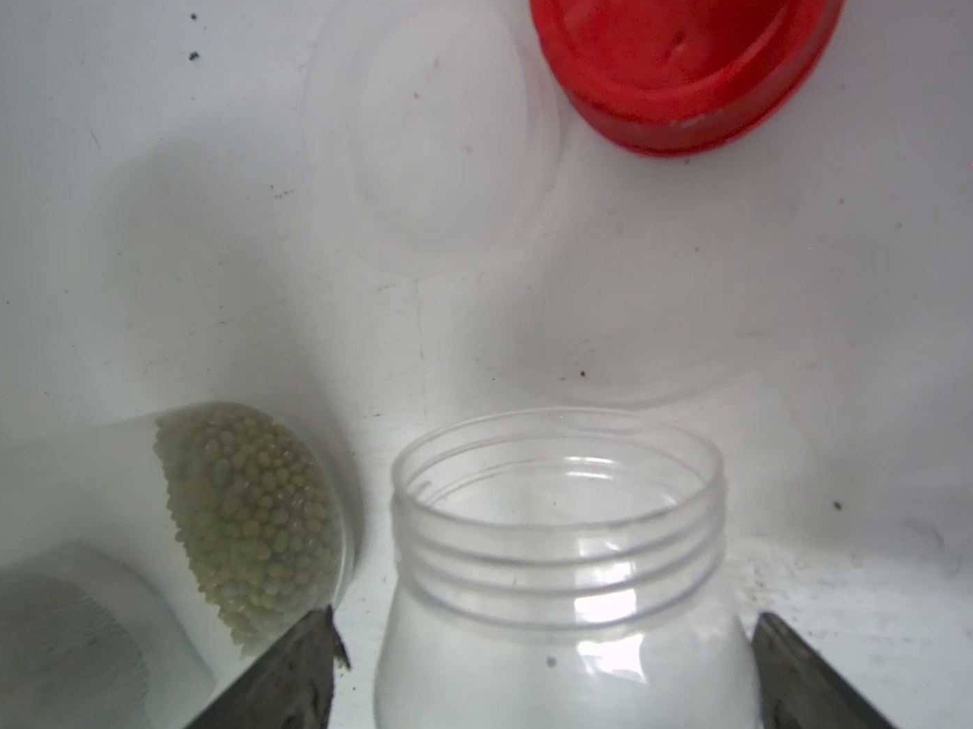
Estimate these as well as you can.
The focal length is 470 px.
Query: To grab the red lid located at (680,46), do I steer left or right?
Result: right
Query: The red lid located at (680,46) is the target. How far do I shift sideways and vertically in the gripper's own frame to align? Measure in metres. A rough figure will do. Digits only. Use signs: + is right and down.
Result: 0.03, -0.10
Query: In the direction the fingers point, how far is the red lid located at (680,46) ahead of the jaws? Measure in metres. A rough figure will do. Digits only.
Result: 0.05
